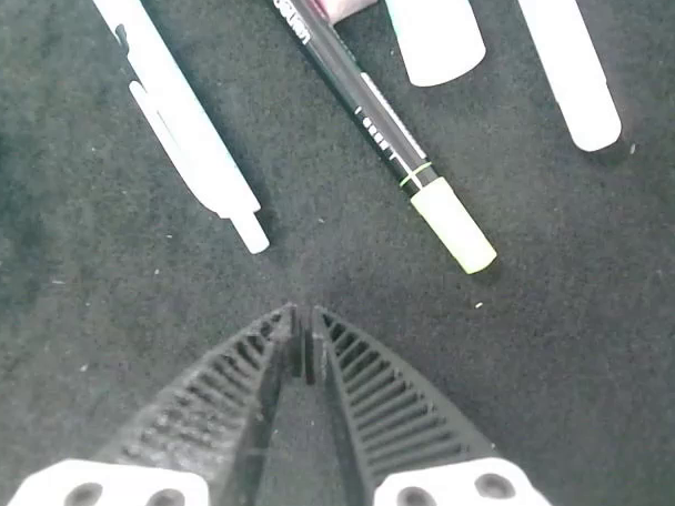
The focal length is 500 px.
I need the actual distance from the spot at pixel <109, 82> to the spot at pixel <165, 205>, not the on-screen one. No need to be exact. 0.04 m
need distance the spot at pixel <404, 296> to the spot at pixel <322, 81>
No need to be exact. 0.07 m
Roughly how far is the spot at pixel <567, 168> from the spot at pixel <90, 66> in the actual scene? No need to be exact. 0.14 m
What's the distance to the spot at pixel <322, 81> from the camera position? No need to be exact. 0.14 m
